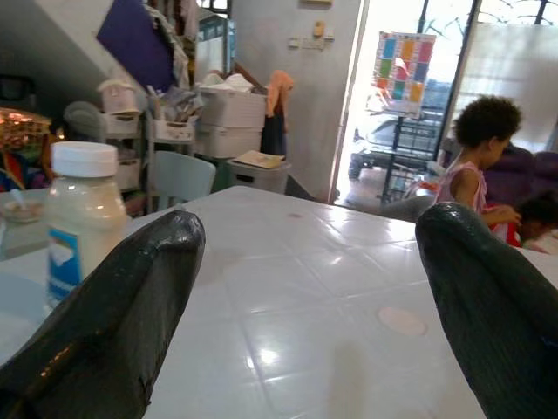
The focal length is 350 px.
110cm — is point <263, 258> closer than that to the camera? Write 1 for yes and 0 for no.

1

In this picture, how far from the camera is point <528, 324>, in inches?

2.4in

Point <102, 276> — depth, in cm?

6.5cm

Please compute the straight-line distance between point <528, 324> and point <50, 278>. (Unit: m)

0.286m

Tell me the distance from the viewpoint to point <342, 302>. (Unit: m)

0.391m

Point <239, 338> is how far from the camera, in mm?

309mm

